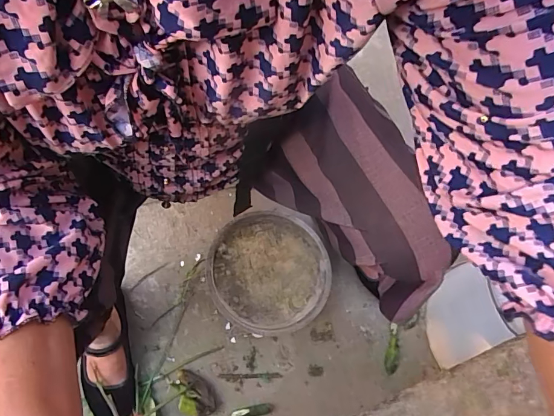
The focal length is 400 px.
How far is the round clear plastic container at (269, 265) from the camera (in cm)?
76.5
